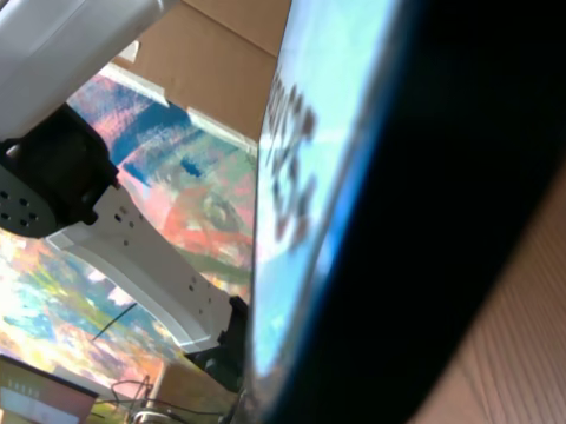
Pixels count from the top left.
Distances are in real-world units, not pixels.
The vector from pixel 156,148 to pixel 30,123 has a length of 72.5 cm.
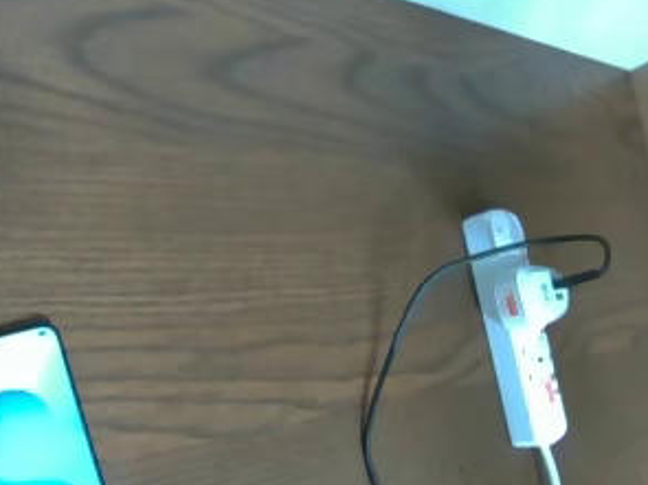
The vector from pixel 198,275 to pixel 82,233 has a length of 8.0 cm.
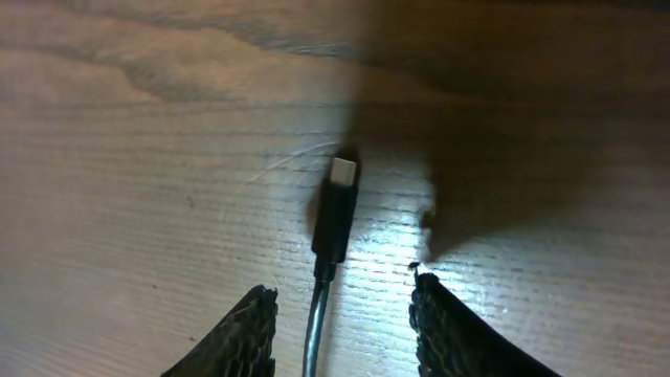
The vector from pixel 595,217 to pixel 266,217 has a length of 9.4 cm.
